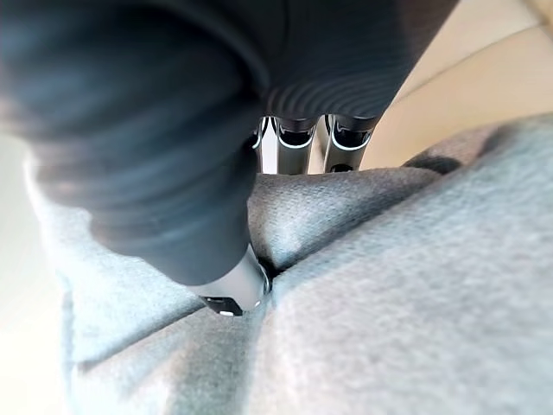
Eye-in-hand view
point [292, 282] z-depth (cm) ... 8.7
point [425, 205] z-depth (cm) ... 7.6
point [370, 128] z-depth (cm) ... 12.0
point [282, 277] z-depth (cm) ... 9.0
point [313, 179] z-depth (cm) ... 9.8
